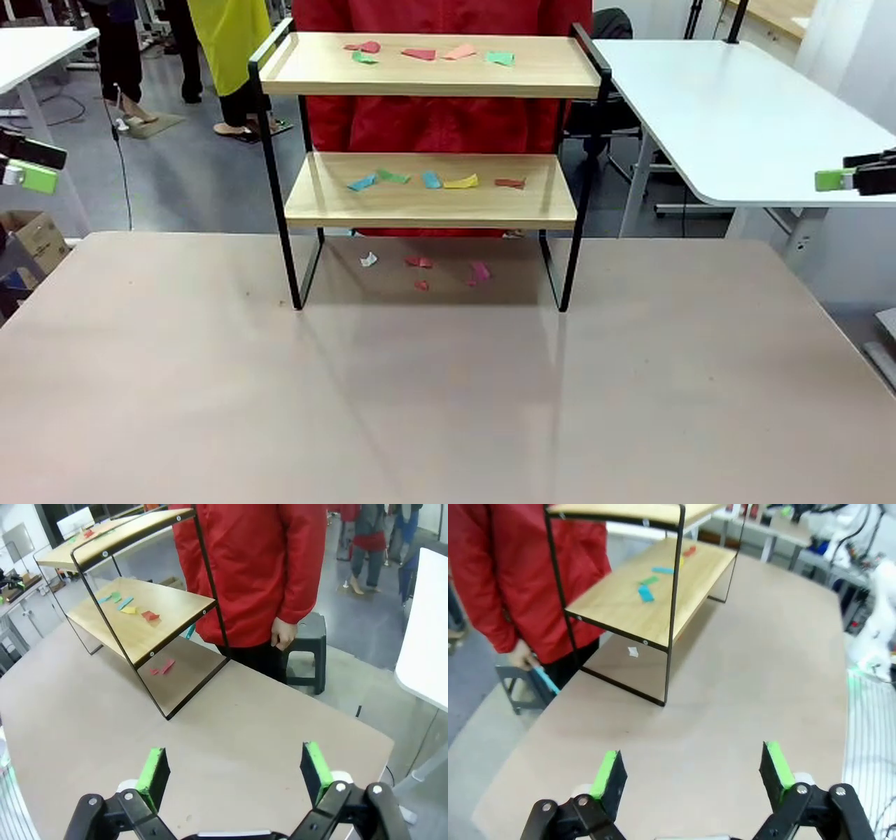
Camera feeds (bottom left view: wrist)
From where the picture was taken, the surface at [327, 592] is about 219.6 centimeters away.
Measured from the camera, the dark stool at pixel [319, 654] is 130.4 centimeters away.
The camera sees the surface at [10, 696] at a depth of 66.5 centimeters.
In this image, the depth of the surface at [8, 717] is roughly 59.9 centimeters.
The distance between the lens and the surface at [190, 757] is 43.6 centimeters.
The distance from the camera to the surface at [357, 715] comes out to 128.3 centimeters.
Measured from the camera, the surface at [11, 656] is 215.7 centimeters away.
